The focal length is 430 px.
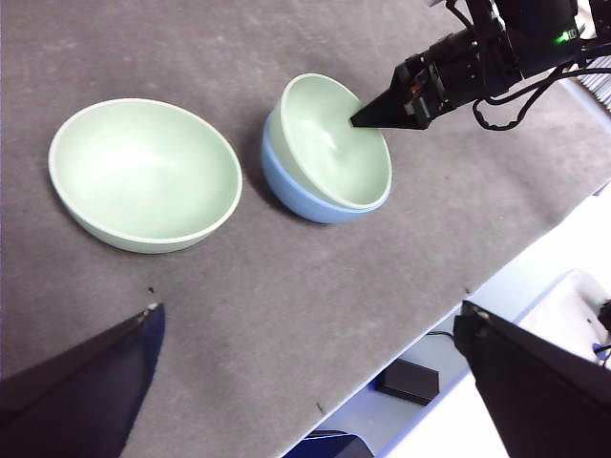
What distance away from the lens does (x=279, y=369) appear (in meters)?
0.342

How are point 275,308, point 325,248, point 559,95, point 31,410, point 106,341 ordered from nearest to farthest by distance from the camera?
point 31,410, point 106,341, point 275,308, point 325,248, point 559,95

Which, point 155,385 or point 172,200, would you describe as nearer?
point 155,385

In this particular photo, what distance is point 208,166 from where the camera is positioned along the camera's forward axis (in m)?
0.381

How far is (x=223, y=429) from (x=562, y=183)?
0.626 m

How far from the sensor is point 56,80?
0.404 meters

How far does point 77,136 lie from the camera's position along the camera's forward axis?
1.081 ft

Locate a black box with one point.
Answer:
(406, 381)

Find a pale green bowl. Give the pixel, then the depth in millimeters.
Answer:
(329, 138), 467 millimeters

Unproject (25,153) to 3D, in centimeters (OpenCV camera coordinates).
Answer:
(-23.4, -6.3, 35.5)

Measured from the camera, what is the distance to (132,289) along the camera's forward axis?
331mm

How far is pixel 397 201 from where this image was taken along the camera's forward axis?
19.91 inches

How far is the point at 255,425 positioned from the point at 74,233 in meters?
0.200

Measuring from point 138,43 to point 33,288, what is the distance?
0.295 metres

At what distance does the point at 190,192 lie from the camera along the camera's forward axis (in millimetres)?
381

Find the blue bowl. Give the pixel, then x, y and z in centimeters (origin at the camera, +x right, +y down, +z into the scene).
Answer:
(297, 186), at (-1.3, -3.7, 36.7)

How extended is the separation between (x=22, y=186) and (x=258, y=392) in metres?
0.243

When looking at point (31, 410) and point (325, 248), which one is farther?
point (325, 248)

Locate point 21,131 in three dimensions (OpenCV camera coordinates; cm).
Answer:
(-24.3, -8.3, 36.4)

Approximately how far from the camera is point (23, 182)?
34.2cm
